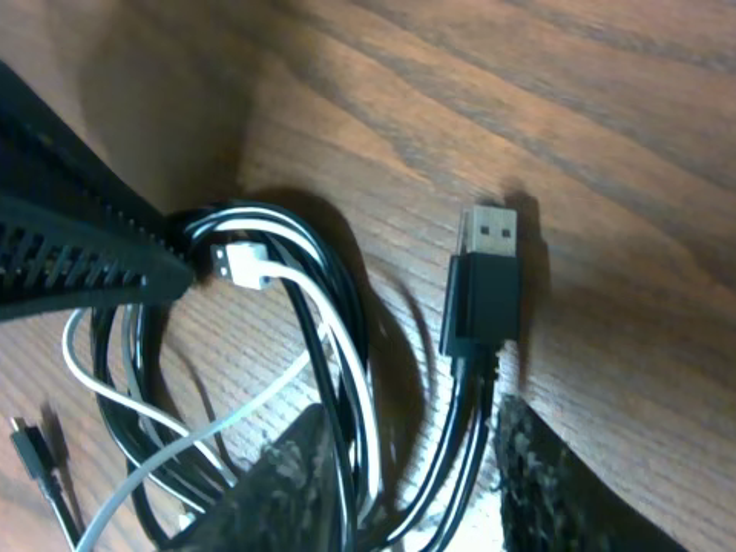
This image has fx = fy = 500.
sideways move needed to align with the USB plug at (486, 278), in centimetres? Round it. Return JSON. Use signs: + is right.
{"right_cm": 2}
In the robot's wrist image, does the tool tip move up or down to aim at the USB plug at (486, 278)? Return JSON.
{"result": "up"}
How far forward is the USB plug at (486, 278), measured from the fingertips along where the gripper points, in centimetres? Round it. Return JSON.
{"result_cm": 4}
